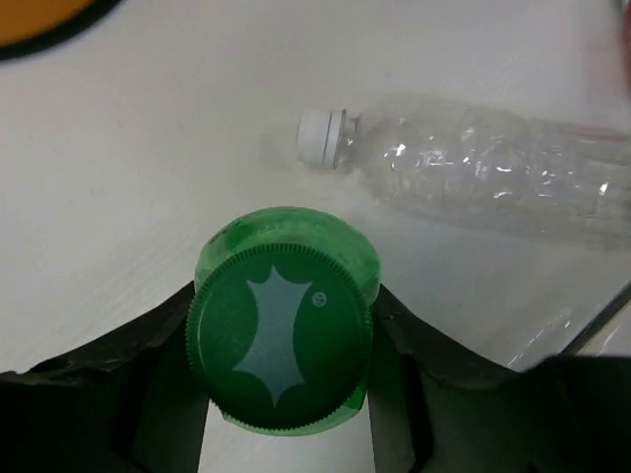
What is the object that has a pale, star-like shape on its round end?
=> A green bottle
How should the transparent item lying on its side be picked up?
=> It should be grasped gently around its body, as thin plastic may deform under pressure.
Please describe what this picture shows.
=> A dark gripper holds a green bottle with its cap facing the camera, above a pale surface on which a clear plastic bottle with a white cap lies on its side.
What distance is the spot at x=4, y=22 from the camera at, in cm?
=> 27.1 cm
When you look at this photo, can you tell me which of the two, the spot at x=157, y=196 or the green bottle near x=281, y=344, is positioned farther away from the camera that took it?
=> The spot at x=157, y=196
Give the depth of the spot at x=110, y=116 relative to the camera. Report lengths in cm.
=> 27.0 cm
